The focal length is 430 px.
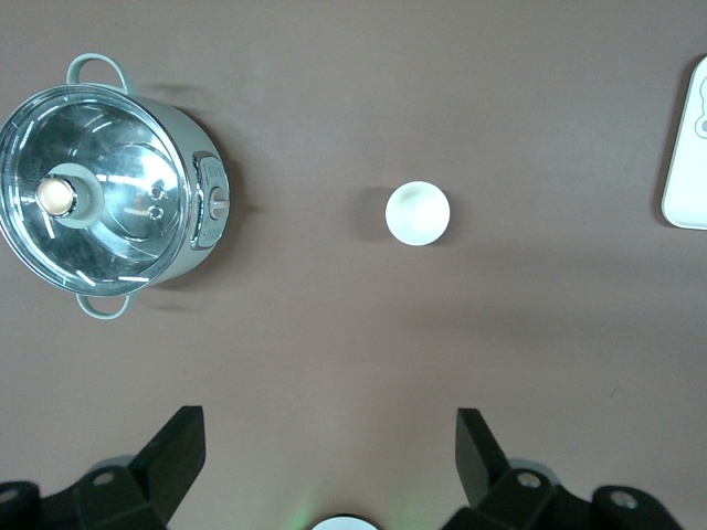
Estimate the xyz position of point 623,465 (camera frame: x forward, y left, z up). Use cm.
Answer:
(65.2, -41.0, -30.1)

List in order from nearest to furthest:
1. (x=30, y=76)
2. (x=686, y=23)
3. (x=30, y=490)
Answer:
(x=30, y=490) → (x=686, y=23) → (x=30, y=76)

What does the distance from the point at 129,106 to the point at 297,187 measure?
0.226 metres

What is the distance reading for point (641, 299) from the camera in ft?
1.972

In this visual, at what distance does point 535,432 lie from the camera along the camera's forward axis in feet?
2.142

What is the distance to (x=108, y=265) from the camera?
1.790ft

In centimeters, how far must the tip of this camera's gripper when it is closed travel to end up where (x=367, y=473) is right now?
59.0

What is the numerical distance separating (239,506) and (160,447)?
0.708 m

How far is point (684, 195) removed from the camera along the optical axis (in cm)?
56.0

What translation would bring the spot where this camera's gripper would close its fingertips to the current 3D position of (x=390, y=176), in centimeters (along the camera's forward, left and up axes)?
(43.0, -5.7, 19.2)

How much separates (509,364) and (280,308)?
353 millimetres

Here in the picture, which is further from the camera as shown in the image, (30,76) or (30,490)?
(30,76)

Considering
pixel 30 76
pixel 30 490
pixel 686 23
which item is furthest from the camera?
pixel 30 76

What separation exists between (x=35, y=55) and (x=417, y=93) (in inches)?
21.14

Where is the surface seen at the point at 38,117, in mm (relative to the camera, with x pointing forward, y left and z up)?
(485, 365, 174)

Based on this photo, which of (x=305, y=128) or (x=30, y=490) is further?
(x=305, y=128)

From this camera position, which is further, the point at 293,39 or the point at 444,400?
the point at 444,400

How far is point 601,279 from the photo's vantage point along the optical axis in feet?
1.968

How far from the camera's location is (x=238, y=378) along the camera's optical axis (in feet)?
2.210

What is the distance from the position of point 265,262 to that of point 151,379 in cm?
27.6

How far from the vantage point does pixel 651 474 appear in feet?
2.137

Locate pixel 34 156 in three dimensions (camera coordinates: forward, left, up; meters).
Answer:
(0.503, 0.382, 0.135)

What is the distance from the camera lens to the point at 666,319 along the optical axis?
60.4cm

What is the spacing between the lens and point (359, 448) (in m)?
0.682

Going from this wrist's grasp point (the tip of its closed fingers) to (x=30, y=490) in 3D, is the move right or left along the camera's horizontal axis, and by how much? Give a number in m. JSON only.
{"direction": "left", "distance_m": 0.068}

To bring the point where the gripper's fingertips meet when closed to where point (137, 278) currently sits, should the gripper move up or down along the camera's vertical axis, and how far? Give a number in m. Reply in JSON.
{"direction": "up", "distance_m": 0.051}

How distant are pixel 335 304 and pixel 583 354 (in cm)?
37.2
